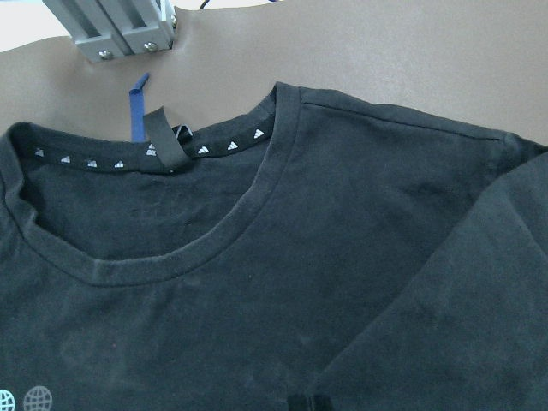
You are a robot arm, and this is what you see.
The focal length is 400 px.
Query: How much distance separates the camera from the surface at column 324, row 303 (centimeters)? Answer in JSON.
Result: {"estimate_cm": 22.4}
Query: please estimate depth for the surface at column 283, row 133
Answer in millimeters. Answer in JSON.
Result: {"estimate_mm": 251}
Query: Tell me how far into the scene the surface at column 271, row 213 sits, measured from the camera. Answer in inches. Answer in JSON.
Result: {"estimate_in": 9.5}
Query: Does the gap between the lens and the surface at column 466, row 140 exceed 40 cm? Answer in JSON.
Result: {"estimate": false}
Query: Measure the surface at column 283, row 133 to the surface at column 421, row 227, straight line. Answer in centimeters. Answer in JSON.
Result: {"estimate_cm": 10.1}
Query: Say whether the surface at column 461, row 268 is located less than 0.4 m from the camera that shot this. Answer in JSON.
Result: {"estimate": true}
